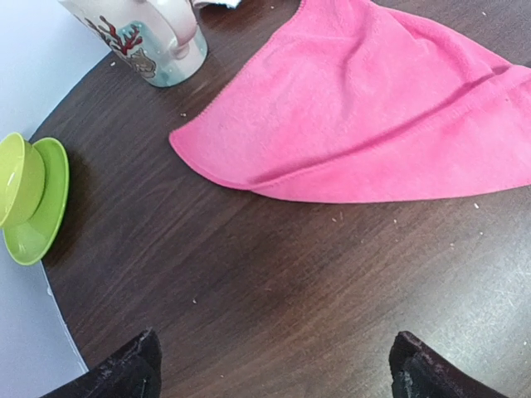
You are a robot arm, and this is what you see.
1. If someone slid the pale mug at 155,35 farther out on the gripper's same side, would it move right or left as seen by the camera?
Left
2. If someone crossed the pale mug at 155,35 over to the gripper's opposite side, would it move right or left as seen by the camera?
Right
